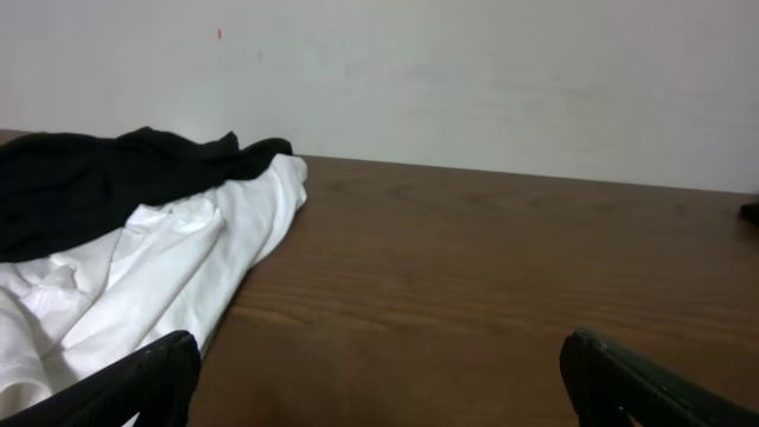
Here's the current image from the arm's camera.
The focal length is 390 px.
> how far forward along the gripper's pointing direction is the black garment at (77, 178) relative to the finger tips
28.8 cm
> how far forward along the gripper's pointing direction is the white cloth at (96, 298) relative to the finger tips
14.9 cm
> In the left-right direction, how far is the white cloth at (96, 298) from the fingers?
20.6 cm left
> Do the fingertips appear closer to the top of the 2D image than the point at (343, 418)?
Yes
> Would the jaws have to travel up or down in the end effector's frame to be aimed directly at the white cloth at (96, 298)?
Down
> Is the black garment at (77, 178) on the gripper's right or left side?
Left
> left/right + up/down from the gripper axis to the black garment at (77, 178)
30.7 cm left / 6.4 cm down
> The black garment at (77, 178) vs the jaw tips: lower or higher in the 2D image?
Higher
